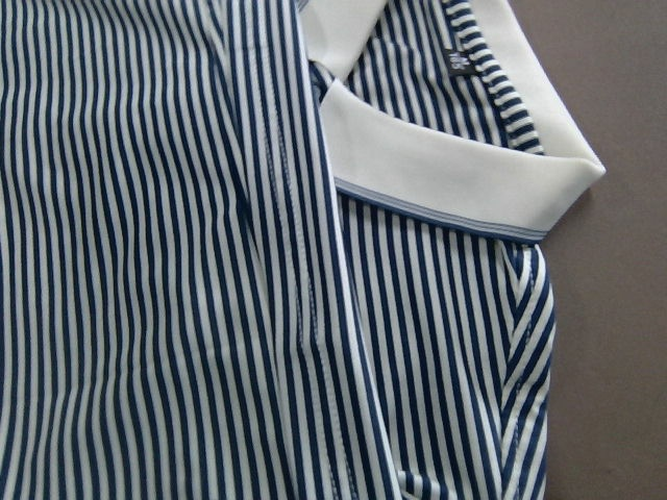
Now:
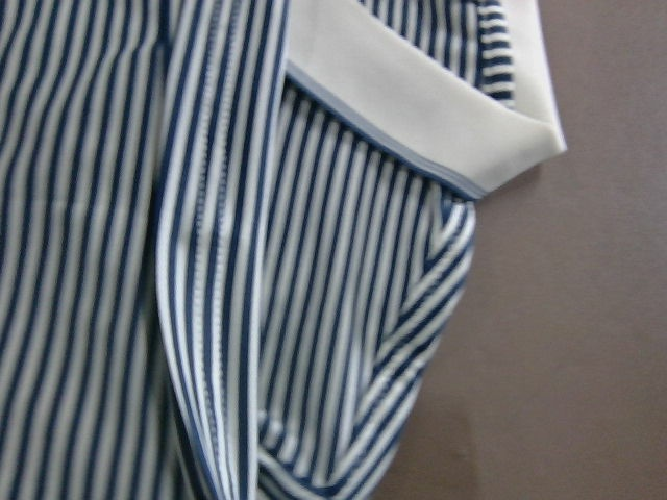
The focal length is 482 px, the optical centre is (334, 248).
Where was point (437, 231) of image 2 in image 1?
[515, 281]
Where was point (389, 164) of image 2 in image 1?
[452, 234]
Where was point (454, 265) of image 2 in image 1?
[541, 305]
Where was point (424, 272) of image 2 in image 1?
[517, 319]
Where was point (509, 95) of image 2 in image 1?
[536, 141]
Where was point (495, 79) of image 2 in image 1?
[519, 133]
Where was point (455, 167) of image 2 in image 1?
[511, 220]
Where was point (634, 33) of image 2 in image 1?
[633, 37]
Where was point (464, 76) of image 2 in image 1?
[490, 138]
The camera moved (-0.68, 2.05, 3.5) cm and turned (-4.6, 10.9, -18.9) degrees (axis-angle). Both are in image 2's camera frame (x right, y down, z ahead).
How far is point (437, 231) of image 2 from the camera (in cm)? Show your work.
Match in image 1: (515, 281)
Lens distortion: small
Corrected for the turn = (515, 281) rotated by (4.6, -10.9, 18.9) degrees = (404, 281)
Shift in y = 281 - 231 = 50 px
Pixels from centre = 281 - 248 = 33 px
Depth = (focal length * move down - pixels from centre * move ahead) / shift = (482 * 2.05 - 33 * 3.5) / 50 = (988.1 - 115.5) / 50 = 872.6 / 50 = 17.5 cm
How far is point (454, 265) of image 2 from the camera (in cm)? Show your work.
Match in image 1: (541, 305)
Lens distortion: small
Corrected for the turn = (541, 305) rotated by (4.6, -10.9, 18.9) degrees = (418, 310)
Shift in y = 310 - 265 = 45 px
Pixels from centre = 310 - 248 = 62 px
Depth = (focal length * move down - pixels from centre * move ahead) / shift = (482 * 2.05 - 62 * 3.5) / 45 = (988.1 - 217) / 45 = 771.1 / 45 = 17.1 cm
